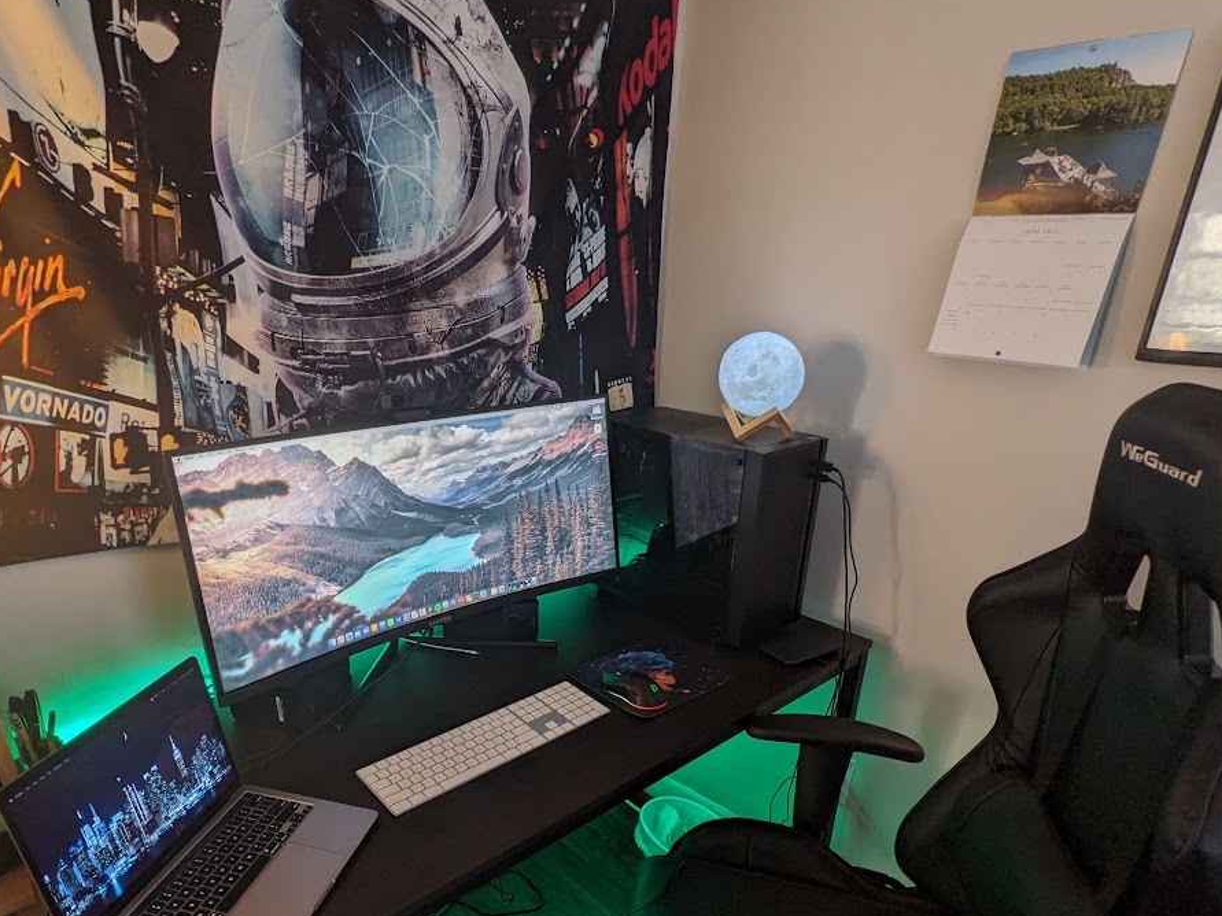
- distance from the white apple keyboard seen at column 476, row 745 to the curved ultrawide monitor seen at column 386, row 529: 0.4 metres.
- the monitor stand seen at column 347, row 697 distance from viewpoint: 1.4 metres.
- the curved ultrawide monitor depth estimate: 1.4 metres.
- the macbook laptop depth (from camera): 1.1 metres.
